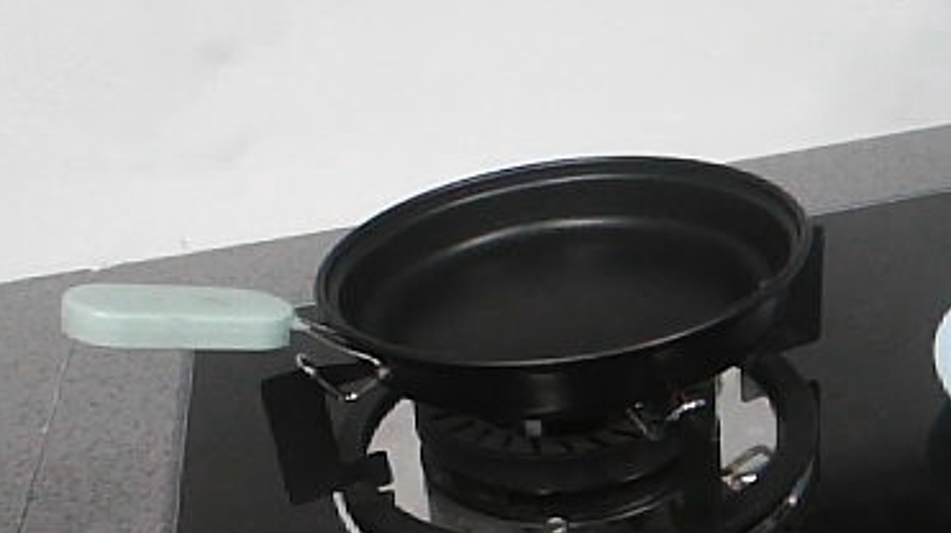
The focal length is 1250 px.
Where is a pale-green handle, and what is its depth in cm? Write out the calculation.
Position in the image: (106, 313)
Endpoints: (62, 313), (295, 321)
Span in pixels = √((295 - 62)² + (321 - 313)²) = 233 px
Actual span ≈ 6.4 cm
Distance = focal length × actual span / span in pixels = 1250 × 6.4 / 233 = 34.3 cm
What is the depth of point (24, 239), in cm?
66.8
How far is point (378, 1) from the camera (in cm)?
63.8
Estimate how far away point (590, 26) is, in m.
0.664
